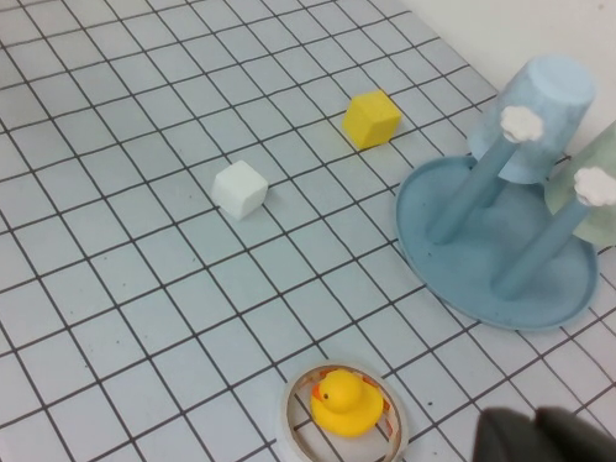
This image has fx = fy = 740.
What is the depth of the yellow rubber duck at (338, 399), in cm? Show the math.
Real span ~ 4.8 cm
Edges: (313, 387), (377, 419)
Span in pixels = sqrt((377 - 313)**2 + (419 - 387)**2) = 72 px
Distance = focal length * real span / span in pixels = 740 * 4.8 / 72 = 49.3 cm
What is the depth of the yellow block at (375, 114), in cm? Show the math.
Real span ~ 4.8 cm
Edges: (349, 136), (391, 102)
Span in pixels = sqrt((391 - 349)**2 + (136 - 102)**2) = 54 px
Distance = focal length * real span / span in pixels = 740 * 4.8 / 54 = 65.8 cm
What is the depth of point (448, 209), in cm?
61.1
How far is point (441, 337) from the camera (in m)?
0.581
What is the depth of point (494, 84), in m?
0.798
